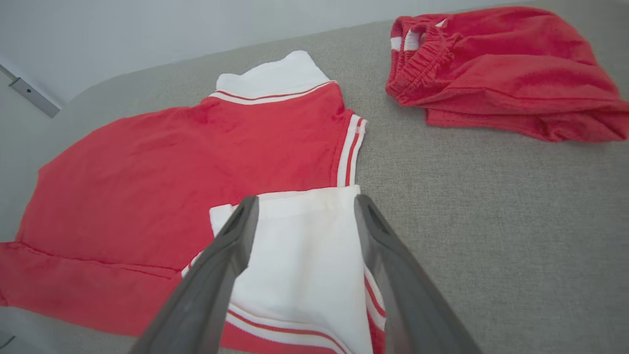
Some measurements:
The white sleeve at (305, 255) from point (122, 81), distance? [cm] 54 cm.
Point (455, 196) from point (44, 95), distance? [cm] 129 cm.
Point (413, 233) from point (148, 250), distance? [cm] 22 cm.
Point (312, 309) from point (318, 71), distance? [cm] 25 cm.
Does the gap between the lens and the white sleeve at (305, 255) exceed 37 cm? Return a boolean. False
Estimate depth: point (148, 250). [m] 0.21 m.
